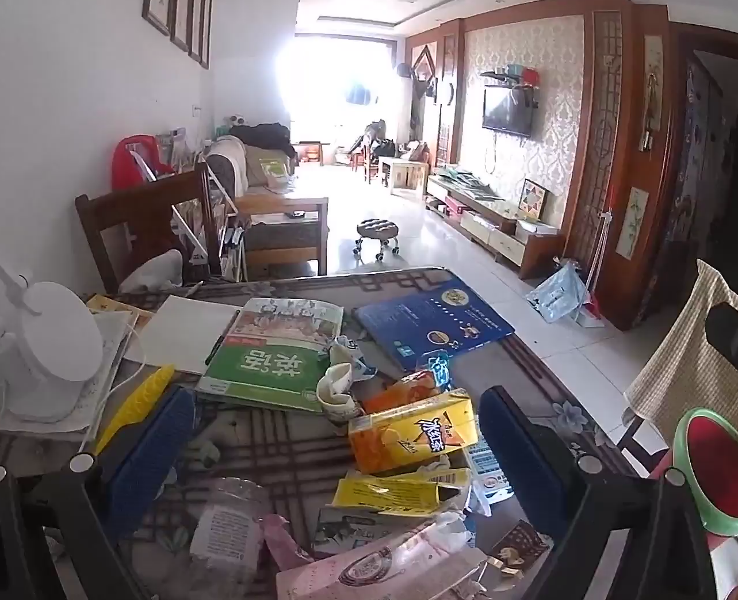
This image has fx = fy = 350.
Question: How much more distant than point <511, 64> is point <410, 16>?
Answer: 3.0 feet

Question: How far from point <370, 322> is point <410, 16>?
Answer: 15.1 feet

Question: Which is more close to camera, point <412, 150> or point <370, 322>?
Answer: Point <370, 322>

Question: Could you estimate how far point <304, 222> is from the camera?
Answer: 6.9 feet

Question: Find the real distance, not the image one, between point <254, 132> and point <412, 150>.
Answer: 7.6 feet

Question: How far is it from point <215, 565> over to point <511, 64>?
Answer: 11.8 feet

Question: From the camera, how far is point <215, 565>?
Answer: 0.7 feet

